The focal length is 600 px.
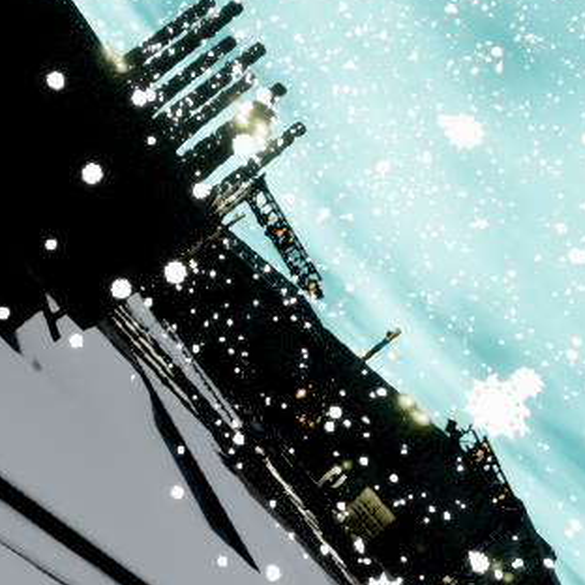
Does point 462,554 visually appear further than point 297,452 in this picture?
No

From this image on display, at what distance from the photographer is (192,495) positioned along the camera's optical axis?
15.1m

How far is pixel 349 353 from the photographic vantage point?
280 feet

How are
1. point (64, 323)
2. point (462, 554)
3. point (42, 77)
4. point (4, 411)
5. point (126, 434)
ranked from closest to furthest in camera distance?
point (4, 411), point (42, 77), point (126, 434), point (64, 323), point (462, 554)

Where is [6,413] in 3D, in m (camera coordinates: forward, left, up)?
(6.22, 3.05, -1.28)

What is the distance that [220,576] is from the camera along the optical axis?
1022 centimetres

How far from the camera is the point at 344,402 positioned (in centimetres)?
6406

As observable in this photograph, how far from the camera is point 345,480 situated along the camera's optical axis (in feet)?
191

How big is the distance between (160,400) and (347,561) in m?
28.4

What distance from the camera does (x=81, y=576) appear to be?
19.7 ft

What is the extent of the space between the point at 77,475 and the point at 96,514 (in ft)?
1.67

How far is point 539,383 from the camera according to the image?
323cm

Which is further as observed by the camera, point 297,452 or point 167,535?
point 297,452

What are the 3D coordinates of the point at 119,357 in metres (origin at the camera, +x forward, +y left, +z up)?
(16.97, 5.00, -1.79)

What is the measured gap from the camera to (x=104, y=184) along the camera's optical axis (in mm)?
8397

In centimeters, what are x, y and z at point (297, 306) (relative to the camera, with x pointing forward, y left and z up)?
(5478, 8, -89)

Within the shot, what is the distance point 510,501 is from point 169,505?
84.9 feet

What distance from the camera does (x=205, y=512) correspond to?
15.2 m

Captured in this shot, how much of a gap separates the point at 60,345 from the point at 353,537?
32.9m

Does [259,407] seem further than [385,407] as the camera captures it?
No

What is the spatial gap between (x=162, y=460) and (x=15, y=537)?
31.5ft

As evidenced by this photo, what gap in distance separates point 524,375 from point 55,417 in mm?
6161

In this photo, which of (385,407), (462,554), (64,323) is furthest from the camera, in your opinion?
(385,407)
